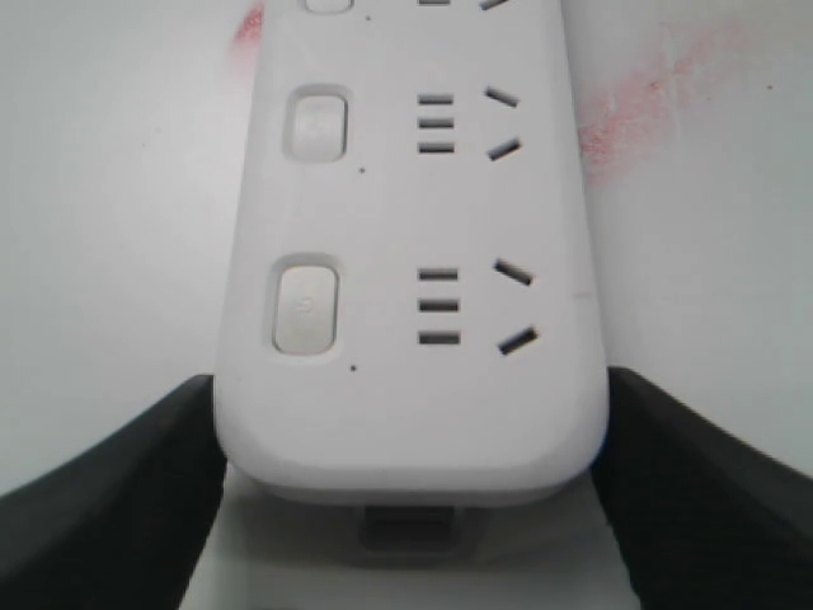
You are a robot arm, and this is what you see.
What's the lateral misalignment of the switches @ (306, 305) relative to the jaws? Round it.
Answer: Left 2 cm.
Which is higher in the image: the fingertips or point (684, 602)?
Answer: The fingertips.
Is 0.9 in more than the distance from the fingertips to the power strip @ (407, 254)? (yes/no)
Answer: No.
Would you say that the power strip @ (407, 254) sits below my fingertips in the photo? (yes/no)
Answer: No.
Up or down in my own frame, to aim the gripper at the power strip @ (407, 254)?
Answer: Up.
